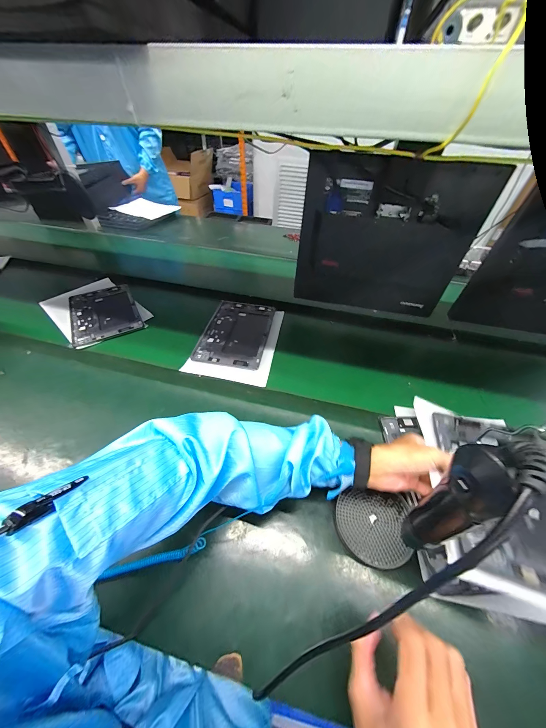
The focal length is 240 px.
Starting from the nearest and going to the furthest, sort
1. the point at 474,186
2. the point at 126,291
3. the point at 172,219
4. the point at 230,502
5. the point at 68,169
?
1. the point at 230,502
2. the point at 474,186
3. the point at 126,291
4. the point at 68,169
5. the point at 172,219

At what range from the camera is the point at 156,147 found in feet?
4.645

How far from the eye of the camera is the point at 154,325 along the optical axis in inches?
27.08

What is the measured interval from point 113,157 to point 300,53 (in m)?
1.915

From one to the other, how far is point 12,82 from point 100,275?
0.709m

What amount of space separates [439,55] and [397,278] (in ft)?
1.505

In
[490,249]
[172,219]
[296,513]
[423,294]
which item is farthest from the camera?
[172,219]

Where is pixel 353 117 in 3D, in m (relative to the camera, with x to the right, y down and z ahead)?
(0.069, -0.212, 0.209)

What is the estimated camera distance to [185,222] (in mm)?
1346

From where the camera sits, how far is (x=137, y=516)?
0.701 feet

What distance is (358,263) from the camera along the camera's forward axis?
1.888ft

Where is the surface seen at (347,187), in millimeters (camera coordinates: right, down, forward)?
(155, -367, 507)

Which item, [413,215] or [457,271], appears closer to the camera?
[413,215]

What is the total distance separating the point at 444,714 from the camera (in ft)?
0.626

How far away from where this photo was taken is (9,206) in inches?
51.50

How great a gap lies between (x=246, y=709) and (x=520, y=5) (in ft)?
3.109

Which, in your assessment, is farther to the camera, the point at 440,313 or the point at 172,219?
the point at 172,219

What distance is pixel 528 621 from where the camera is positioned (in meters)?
0.308

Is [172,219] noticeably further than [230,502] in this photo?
Yes

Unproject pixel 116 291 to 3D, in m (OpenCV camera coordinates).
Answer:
(-0.507, -0.233, 0.786)

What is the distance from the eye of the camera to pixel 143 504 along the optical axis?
0.720ft

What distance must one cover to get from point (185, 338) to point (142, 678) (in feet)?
1.948

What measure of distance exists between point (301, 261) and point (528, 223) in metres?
0.451
